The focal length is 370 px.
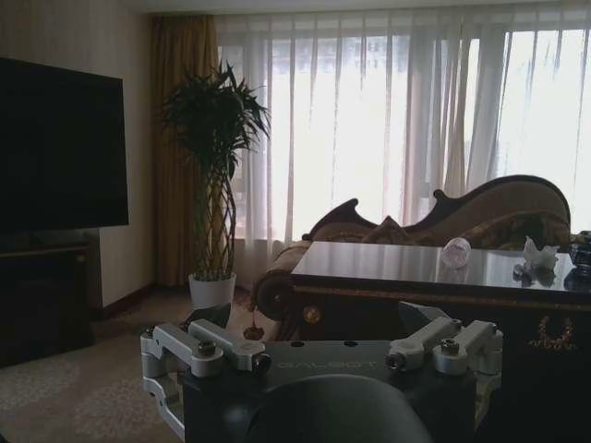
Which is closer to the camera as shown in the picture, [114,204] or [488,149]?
[114,204]

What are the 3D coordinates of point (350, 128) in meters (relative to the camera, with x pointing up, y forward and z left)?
(0.776, 2.917, -0.445)

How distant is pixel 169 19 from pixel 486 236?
280.4cm

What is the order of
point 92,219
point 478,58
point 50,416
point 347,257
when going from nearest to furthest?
point 347,257, point 50,416, point 92,219, point 478,58

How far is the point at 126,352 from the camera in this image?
2.07 meters

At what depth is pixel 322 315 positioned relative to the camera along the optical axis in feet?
2.72

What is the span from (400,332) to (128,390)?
1.47m

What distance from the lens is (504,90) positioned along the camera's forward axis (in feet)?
8.94

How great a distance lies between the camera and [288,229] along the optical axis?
309.2 cm

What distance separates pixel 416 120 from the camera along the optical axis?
9.297ft

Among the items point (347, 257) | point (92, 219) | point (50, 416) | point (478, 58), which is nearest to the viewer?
point (347, 257)

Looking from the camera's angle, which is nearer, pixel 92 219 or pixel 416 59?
pixel 92 219

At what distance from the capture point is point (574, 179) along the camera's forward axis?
106.57 inches

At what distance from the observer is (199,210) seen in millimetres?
2330

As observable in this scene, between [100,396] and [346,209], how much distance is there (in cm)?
170.8

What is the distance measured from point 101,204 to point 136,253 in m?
0.73

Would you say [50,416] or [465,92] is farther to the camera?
[465,92]

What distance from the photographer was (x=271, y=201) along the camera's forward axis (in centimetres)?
308.2

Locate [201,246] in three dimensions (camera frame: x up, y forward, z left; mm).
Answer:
(-141, 2355, 605)

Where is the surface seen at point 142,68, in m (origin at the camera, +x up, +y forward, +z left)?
(1.225, 2.824, 1.192)

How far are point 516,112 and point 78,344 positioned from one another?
3402 mm

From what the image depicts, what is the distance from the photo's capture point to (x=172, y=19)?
9.351 feet

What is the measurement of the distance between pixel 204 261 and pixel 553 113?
9.119 feet
